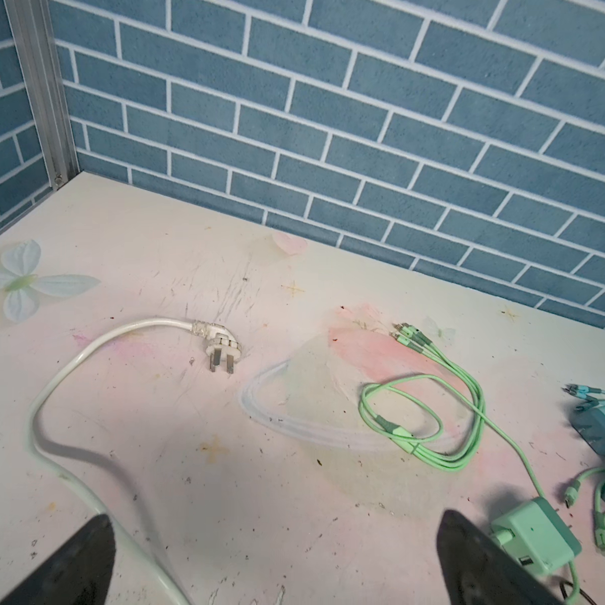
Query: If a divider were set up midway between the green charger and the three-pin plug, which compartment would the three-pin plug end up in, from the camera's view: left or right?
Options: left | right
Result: left
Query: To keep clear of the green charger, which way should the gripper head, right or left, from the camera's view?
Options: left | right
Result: left
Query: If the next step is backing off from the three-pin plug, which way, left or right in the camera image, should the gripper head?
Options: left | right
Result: right
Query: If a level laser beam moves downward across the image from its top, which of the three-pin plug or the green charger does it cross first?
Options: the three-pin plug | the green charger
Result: the three-pin plug
